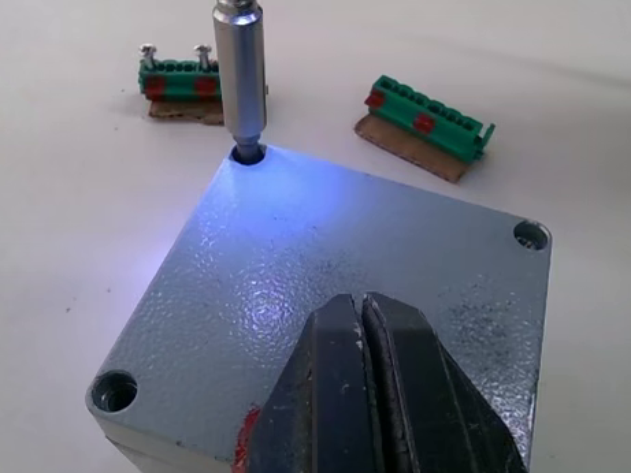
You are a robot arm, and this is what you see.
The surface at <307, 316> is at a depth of 0.106 m.
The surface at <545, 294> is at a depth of 0.110 m.
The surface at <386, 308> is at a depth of 0.097 m.
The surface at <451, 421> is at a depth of 0.062 m.
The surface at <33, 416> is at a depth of 0.129 m.
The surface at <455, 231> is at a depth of 0.120 m.
